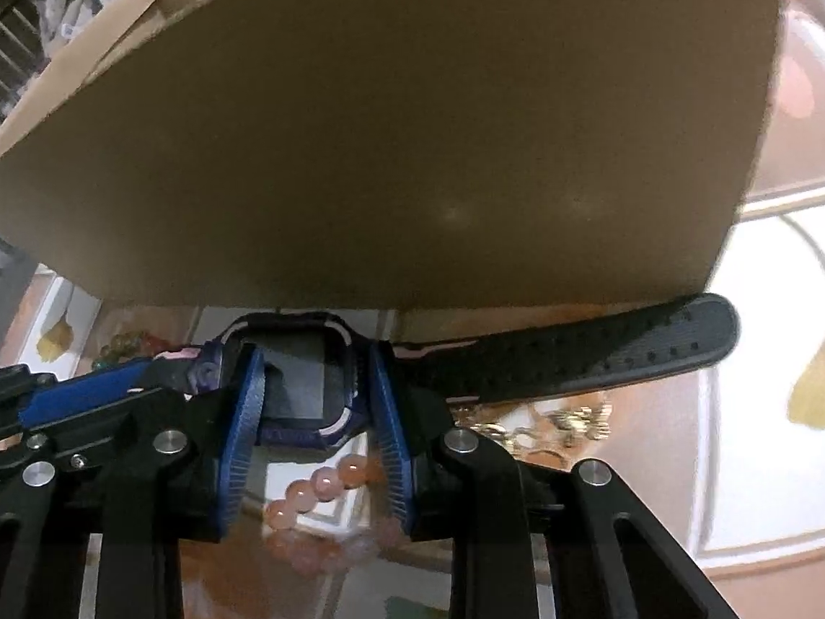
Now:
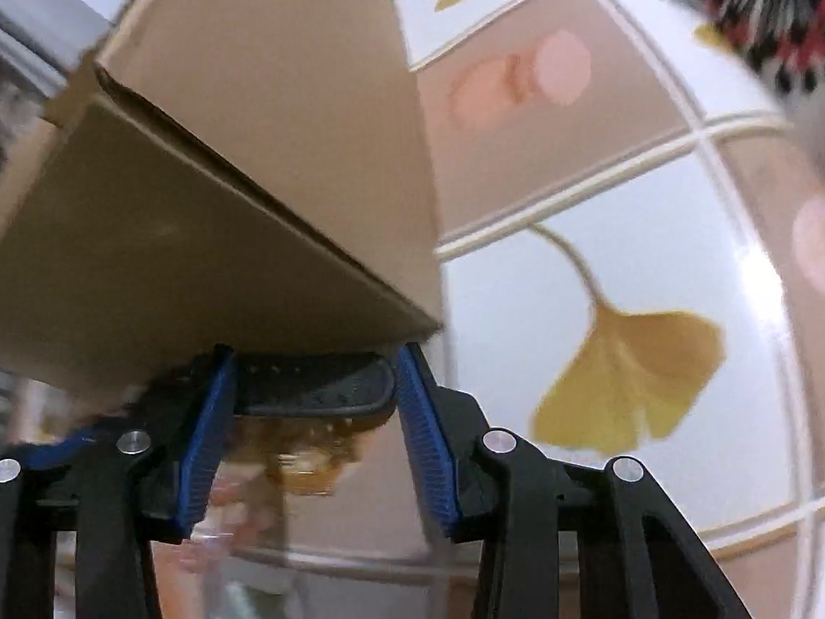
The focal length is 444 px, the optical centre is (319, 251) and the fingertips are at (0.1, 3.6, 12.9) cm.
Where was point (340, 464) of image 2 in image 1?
[588, 440]
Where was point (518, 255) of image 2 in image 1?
[768, 239]
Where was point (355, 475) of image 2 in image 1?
[599, 451]
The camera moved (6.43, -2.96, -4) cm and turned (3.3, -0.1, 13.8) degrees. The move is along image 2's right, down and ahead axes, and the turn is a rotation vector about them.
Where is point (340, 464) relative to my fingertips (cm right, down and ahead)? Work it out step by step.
Match in image 1: (588, 440)
Lens distortion: too large to triangulate
Depth ≈ 12.1 cm
Right of the camera ≈ 0.6 cm
Down from the camera ≈ 6.3 cm
Offset = (right, down, depth) - fingertips = (0.6, 6.3, 12.1) - (0.1, 3.6, 12.9) = (0.5, 2.7, -0.8) cm
Would closing now pinch that exact spot? no
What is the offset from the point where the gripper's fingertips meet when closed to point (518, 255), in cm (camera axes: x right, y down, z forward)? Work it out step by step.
Match in image 1: (768, 239)
Lens distortion: too large to triangulate
Depth ≈ 11.2 cm
Right of the camera ≈ 5.4 cm
Down from the camera ≈ 0.1 cm
Offset = (right, down, depth) - fingertips = (5.4, 0.1, 11.2) - (0.1, 3.6, 12.9) = (5.3, -3.5, -1.7) cm
Would closing now pinch that exact spot? no
